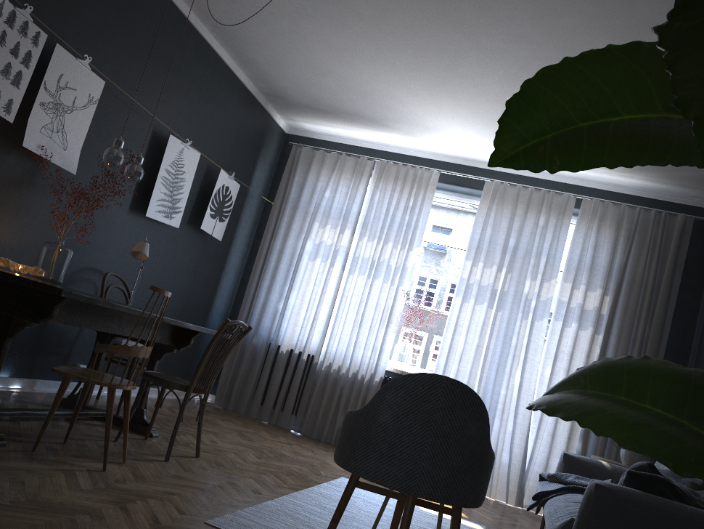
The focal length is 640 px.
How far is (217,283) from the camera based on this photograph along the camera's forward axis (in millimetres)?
6326

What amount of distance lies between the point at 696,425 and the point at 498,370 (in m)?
5.33

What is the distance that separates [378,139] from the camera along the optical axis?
6.53 metres

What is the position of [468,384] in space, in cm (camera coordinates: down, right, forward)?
(107, 103, 570)

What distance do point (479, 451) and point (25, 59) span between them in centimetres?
317

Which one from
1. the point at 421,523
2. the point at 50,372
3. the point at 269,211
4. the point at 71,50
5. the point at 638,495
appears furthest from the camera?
the point at 269,211

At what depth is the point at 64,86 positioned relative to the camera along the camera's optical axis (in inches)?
154

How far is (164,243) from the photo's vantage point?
5.36 meters

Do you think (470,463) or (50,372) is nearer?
(470,463)

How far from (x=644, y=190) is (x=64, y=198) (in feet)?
15.8

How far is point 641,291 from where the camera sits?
5.52 meters

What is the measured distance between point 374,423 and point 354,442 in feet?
0.40

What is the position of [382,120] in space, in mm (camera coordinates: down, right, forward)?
(-1341, 280, 6014)

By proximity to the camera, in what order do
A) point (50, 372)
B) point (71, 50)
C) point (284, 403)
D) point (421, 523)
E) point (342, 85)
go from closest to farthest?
point (421, 523), point (71, 50), point (50, 372), point (342, 85), point (284, 403)

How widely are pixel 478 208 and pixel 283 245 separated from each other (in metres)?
1.97

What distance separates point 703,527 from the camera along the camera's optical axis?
7.42 feet

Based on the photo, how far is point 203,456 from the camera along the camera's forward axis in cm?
378

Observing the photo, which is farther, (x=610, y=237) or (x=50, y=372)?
(x=610, y=237)

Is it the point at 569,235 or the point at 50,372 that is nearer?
the point at 50,372

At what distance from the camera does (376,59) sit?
488 cm

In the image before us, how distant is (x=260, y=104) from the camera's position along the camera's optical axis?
635cm

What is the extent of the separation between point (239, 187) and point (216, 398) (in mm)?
2083

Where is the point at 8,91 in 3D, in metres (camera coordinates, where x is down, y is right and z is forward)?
(-0.94, -1.88, 3.54)
